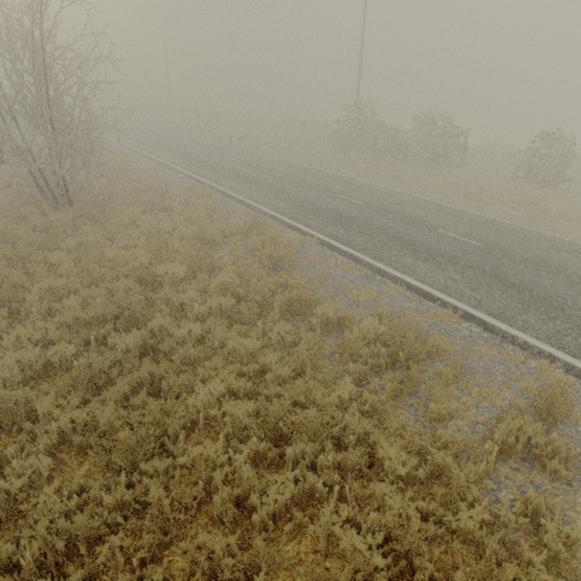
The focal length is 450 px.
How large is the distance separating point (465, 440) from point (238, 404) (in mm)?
3279

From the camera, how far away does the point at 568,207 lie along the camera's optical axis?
17.9 meters

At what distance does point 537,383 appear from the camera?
7100mm

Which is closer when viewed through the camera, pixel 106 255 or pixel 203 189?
pixel 106 255

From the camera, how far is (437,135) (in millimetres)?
27158

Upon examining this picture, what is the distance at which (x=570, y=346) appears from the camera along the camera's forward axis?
7.97m

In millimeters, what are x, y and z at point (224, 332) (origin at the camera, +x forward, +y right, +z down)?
(8594, -1194, 805)

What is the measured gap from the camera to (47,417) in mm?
6495

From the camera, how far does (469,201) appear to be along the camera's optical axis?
66.1 ft

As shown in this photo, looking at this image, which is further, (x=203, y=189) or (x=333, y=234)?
(x=203, y=189)

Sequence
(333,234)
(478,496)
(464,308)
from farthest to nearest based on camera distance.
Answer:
(333,234) → (464,308) → (478,496)

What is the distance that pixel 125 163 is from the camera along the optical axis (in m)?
24.5

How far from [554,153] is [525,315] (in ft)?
55.2

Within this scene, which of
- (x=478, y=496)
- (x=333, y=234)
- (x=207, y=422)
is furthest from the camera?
(x=333, y=234)

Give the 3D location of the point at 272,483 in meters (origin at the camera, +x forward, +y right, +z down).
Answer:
(5.48, -0.21, 2.41)

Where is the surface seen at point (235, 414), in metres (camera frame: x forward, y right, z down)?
(6.24, -0.73, 1.73)

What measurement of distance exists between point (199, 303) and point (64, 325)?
8.49 ft

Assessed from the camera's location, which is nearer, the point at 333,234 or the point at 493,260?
the point at 493,260

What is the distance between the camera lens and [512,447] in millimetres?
5577

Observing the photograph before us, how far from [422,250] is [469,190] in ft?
31.2
